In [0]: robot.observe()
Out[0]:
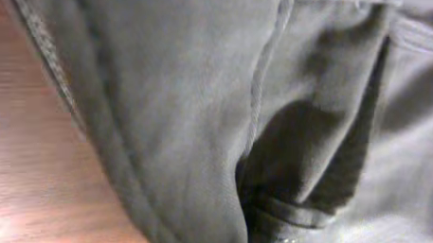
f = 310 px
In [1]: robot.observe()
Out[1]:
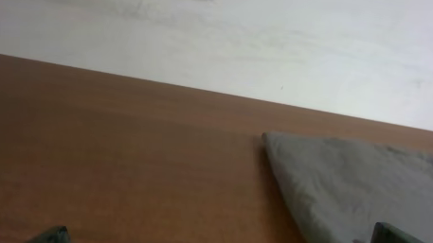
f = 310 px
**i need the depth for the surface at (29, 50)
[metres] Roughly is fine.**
approximately 0.60 m

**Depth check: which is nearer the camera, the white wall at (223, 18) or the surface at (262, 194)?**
the surface at (262, 194)

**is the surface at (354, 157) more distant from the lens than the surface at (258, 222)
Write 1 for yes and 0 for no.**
1

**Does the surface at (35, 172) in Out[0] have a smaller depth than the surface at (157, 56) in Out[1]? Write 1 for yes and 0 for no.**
1

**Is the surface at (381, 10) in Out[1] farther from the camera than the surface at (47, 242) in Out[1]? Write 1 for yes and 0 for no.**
1

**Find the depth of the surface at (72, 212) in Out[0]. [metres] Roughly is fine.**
approximately 0.18 m

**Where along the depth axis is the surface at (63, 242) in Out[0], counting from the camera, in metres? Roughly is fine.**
approximately 0.18 m

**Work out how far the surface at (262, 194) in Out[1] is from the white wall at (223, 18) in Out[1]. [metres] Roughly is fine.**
approximately 0.34 m

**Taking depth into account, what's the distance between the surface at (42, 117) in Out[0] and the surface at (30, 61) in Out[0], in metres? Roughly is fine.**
approximately 0.03 m

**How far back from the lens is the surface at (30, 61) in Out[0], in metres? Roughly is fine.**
approximately 0.14 m

